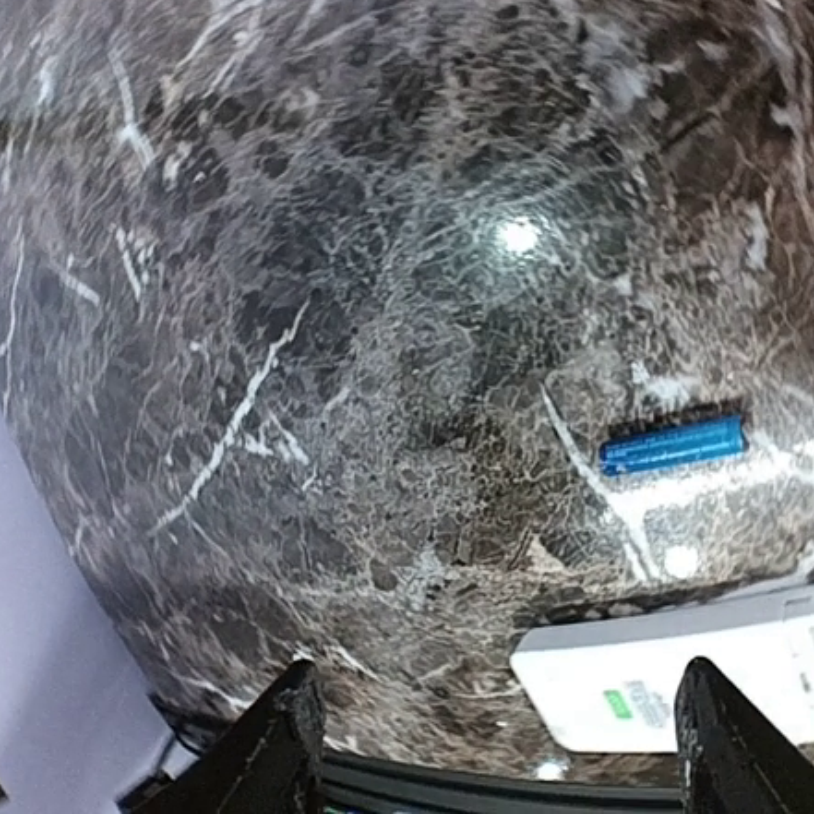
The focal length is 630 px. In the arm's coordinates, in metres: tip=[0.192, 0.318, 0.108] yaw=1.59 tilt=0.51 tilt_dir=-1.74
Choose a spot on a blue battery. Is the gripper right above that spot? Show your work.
Blue battery: pixel (709, 440)
Going straight down, the gripper lands at: (660, 460)
Gap right in the picture ≈ 0.013 m
Gap up in the picture ≈ 0.009 m
Picture right, in the arm's axes = (cos(yaw), sin(yaw)) = (cos(1.59), sin(1.59)) = (-0.019, 1.000)
Picture up, in the arm's axes = (-sin(yaw), cos(yaw)) = (-1.000, -0.019)
Move = gap right × picture right + gap up × picture up = 0.013 × (-0.019, 1.000) + 0.009 × (-1.000, -0.019) = (-0.009, 0.013) m
Goal = tip + move = (0.192, 0.318) + (-0.009, 0.013) = (0.183, 0.331) m
Length of the move = √((-0.009)² + 0.013²) = 0.016 m
Lined up (within 0.02 m)? 0.016 < 0.02, so yes
